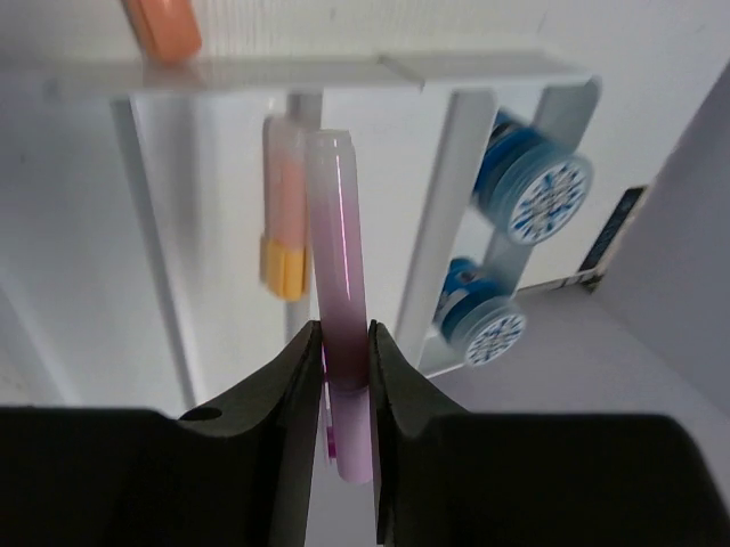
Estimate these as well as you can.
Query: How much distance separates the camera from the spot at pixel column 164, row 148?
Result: 21.8 cm
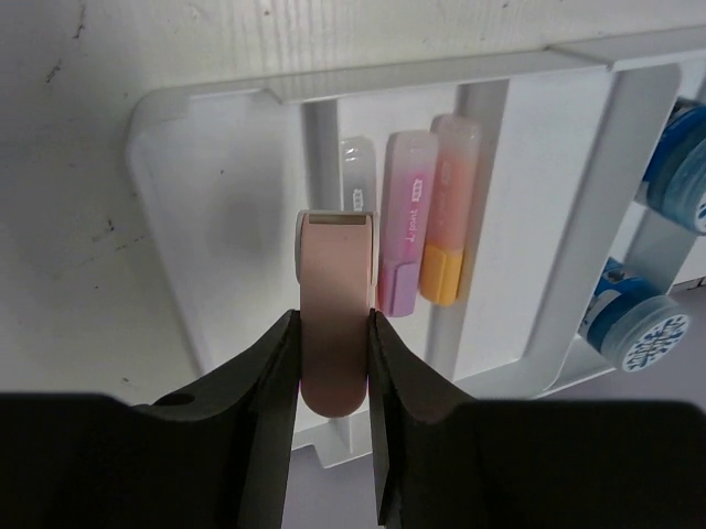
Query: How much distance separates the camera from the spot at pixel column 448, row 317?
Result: 30.4 cm
